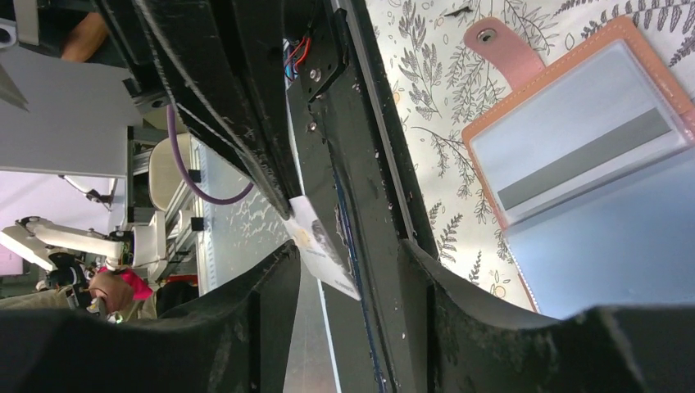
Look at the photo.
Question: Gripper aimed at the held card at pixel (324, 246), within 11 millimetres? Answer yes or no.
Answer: No.

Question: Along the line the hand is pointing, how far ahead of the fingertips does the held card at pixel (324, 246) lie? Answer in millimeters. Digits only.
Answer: 11

